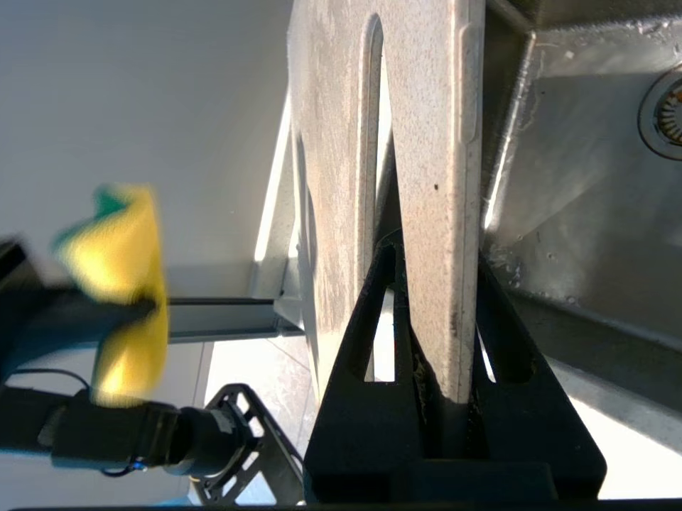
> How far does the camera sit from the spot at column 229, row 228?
66.2 centimeters
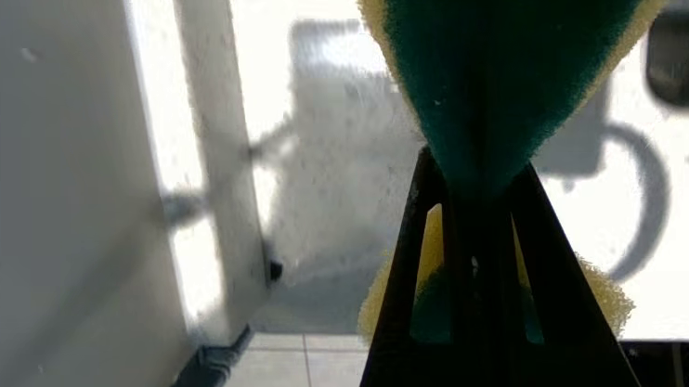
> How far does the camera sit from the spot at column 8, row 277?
16.1 centimeters
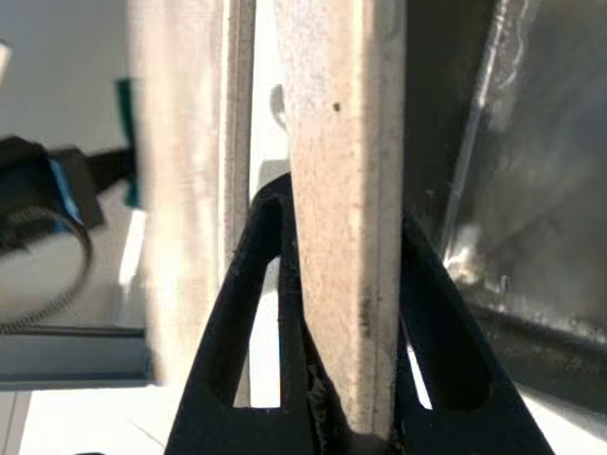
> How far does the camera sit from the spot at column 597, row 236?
64.8 centimeters
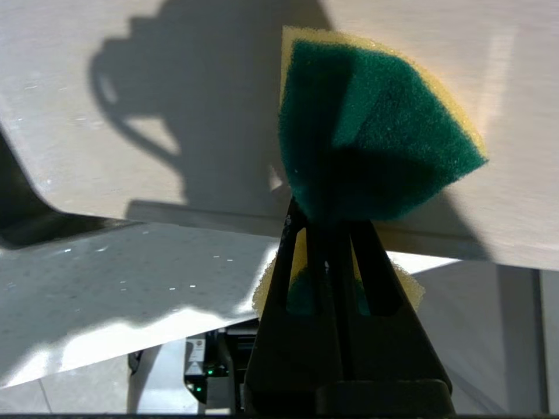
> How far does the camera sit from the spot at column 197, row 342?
95.1 centimeters
